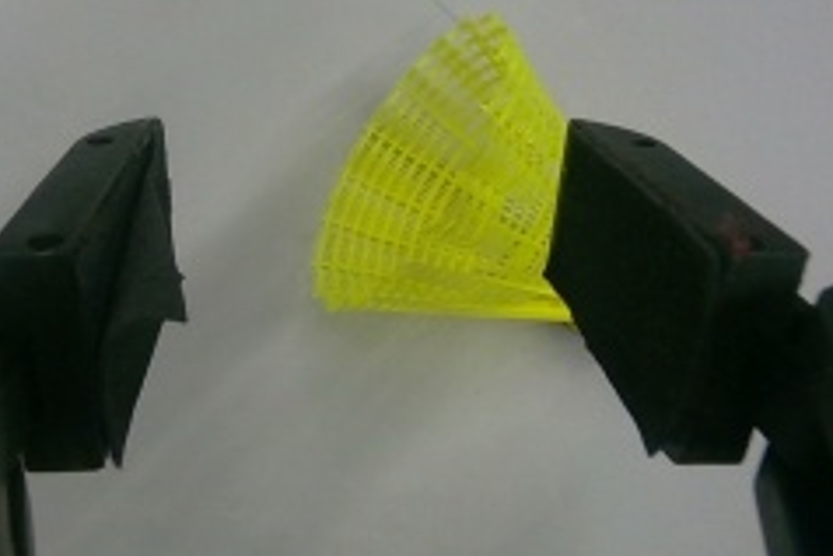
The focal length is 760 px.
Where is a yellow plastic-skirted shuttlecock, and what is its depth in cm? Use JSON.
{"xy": [435, 236], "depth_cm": 17.5}
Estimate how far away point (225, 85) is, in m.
0.178
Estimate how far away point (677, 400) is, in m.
0.084
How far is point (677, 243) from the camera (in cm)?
8.3
